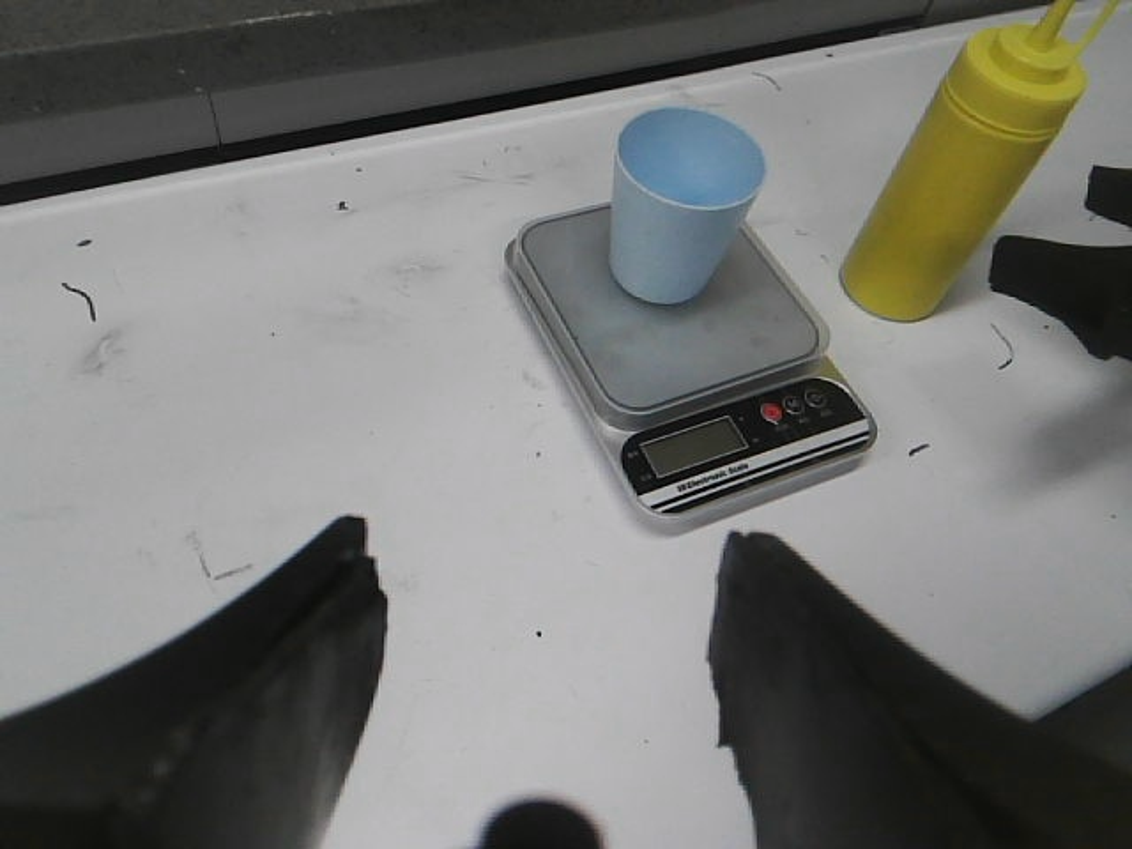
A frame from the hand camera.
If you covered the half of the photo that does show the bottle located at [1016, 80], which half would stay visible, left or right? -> left
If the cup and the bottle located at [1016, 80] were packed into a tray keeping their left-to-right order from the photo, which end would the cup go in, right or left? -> left
